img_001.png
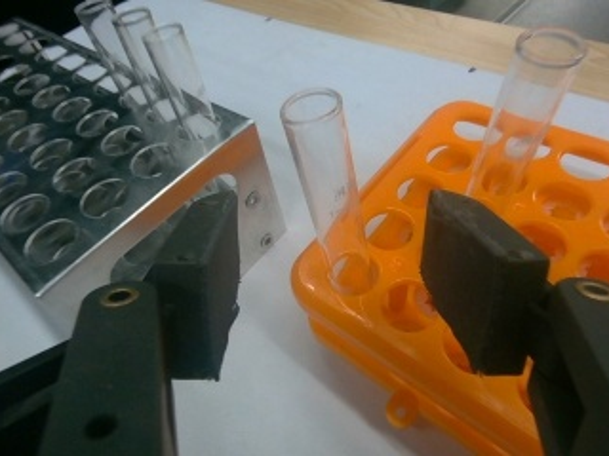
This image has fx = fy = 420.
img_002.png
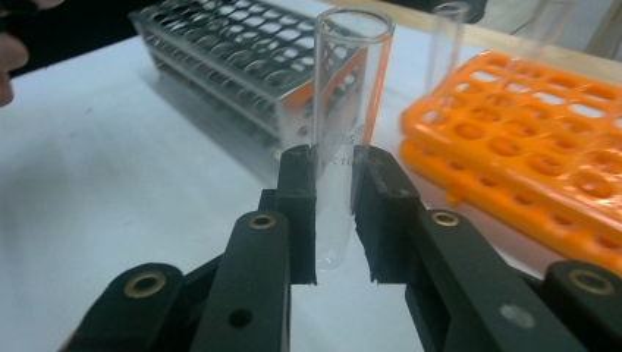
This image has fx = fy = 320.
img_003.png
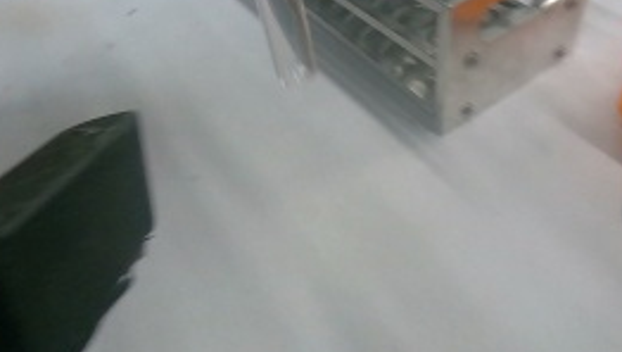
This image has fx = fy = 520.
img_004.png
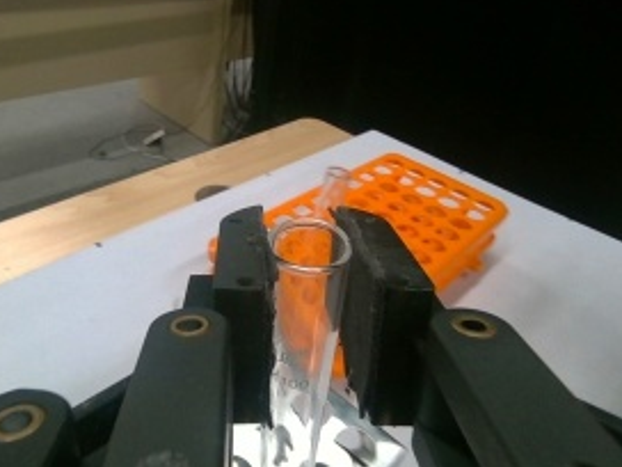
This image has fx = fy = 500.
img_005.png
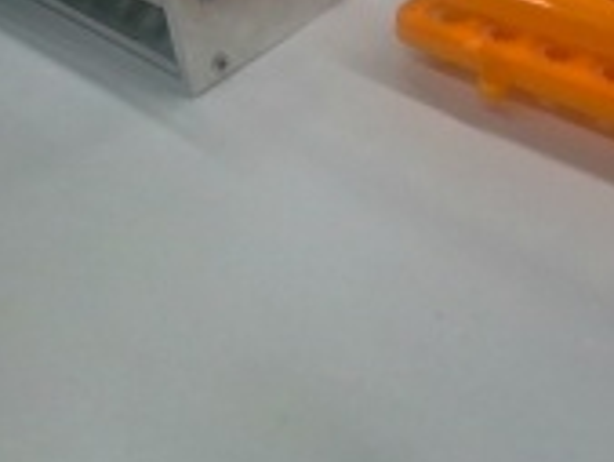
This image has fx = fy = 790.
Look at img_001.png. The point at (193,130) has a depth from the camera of 16.7 cm.
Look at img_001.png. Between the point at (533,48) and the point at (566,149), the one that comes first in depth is the point at (533,48).
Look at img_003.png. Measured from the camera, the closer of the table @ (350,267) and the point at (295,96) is the table @ (350,267).
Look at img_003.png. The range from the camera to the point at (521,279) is 19.8 cm.
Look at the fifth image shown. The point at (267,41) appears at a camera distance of 32.6 cm.
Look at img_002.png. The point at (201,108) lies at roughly 32.3 cm from the camera.
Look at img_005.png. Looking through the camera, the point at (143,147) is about 29.2 cm away.
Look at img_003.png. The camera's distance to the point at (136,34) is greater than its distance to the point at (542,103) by 9.9 cm.
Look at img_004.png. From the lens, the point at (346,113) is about 144.8 cm away.
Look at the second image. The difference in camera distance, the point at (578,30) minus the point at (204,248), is 151.0 cm.
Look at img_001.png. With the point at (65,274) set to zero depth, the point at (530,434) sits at -2.7 cm.
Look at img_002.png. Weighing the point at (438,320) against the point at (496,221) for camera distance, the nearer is the point at (438,320).
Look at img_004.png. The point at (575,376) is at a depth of 36.6 cm.
